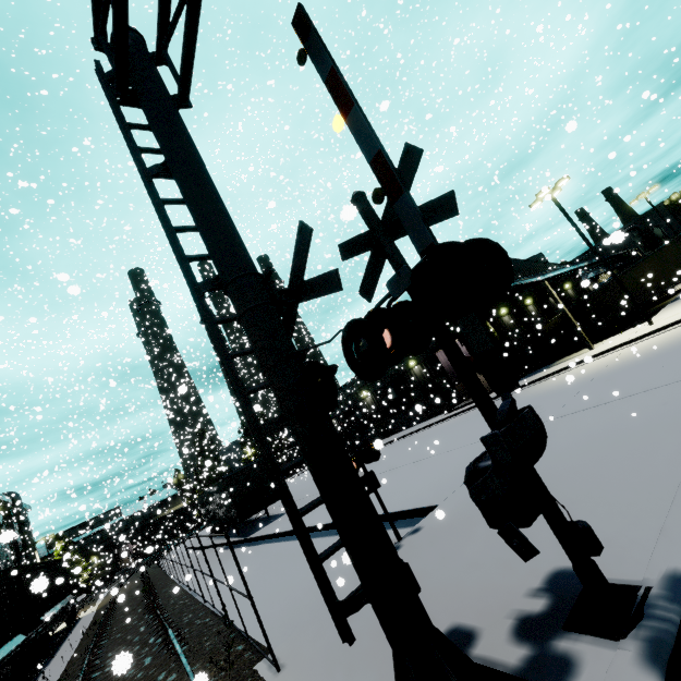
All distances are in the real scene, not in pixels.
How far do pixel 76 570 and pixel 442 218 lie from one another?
9.84 m

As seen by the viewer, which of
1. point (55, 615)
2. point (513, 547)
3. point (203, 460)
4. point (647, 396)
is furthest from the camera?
point (203, 460)

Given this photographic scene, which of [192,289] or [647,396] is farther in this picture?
[647,396]

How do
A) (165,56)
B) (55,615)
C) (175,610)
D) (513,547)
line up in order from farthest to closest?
(55,615)
(175,610)
(165,56)
(513,547)

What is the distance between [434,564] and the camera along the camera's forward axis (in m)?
5.86

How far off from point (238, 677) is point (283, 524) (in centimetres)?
1306

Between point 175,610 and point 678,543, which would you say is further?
point 175,610

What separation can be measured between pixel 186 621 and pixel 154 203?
1151cm

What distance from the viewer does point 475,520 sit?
6721mm

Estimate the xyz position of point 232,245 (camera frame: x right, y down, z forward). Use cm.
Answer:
(-124, -109, 401)

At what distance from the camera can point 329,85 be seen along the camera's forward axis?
433 centimetres

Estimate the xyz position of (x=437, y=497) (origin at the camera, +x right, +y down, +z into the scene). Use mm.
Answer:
(2575, 4184, 9277)

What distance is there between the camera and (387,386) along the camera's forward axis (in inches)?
1489

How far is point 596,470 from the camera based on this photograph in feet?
20.3

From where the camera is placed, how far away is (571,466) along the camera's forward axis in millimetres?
6867

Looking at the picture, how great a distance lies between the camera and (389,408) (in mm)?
38394

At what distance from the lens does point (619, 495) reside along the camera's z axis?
5072 mm

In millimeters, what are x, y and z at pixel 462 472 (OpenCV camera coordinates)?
(3617, 3922, 10359)

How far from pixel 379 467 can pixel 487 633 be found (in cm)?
1879

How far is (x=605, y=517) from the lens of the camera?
4.73 m

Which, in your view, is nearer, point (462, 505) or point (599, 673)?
point (599, 673)

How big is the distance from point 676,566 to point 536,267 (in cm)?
4083

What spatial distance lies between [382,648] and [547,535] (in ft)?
8.98
